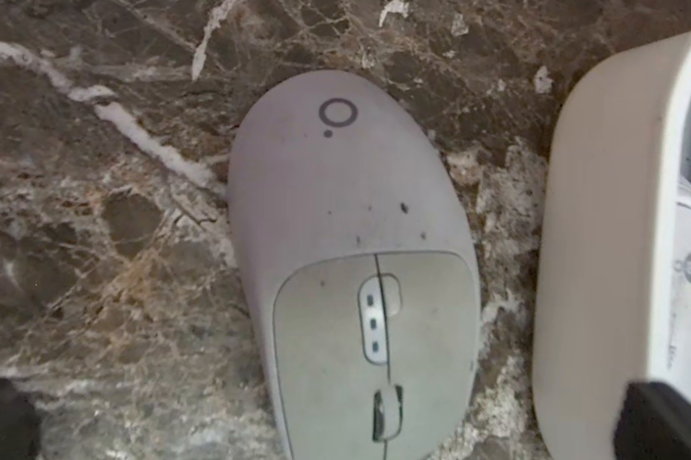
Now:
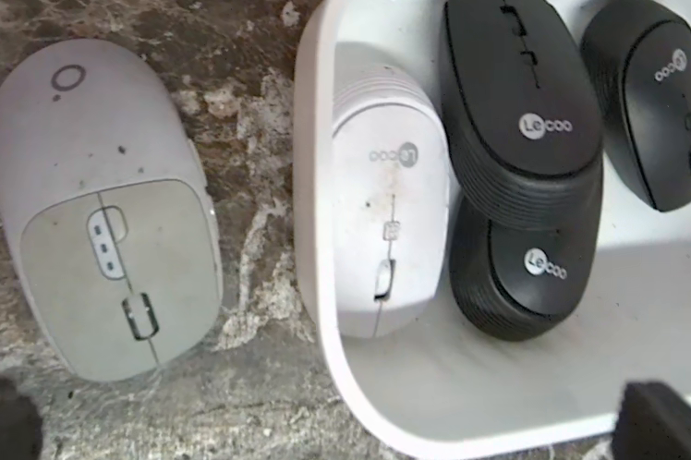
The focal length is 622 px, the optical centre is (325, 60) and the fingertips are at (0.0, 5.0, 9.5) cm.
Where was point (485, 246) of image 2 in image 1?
out of view
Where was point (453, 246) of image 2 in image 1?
out of view
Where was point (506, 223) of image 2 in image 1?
out of view
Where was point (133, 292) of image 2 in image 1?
[389, 382]
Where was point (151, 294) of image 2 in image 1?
[407, 388]
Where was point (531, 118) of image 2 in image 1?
out of view
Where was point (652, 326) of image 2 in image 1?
out of view
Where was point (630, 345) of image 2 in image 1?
out of view
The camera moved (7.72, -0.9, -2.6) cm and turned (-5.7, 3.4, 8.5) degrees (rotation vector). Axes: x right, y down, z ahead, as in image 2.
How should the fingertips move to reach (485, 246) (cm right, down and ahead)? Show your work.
Same point in image 1: out of view, so can't triangulate
Depth ≈ 24.3 cm
Right of the camera ≈ 6.3 cm
Down from the camera ≈ 6.8 cm
From the fingertips = (right, down, depth) - fingertips = (6.3, 6.8, 24.3) - (0.0, 5.0, 9.5) = (6.3, 1.8, 14.8) cm
Is that point where the fingertips would close? no
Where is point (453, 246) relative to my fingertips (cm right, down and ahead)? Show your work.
Same point in image 1: out of view, so can't triangulate
Depth ≈ 25.3 cm
Right of the camera ≈ 5.2 cm
Down from the camera ≈ 7.1 cm
From the fingertips = (right, down, depth) - fingertips = (5.2, 7.1, 25.3) - (0.0, 5.0, 9.5) = (5.2, 2.1, 15.8) cm
Is that point where the fingertips would close? no
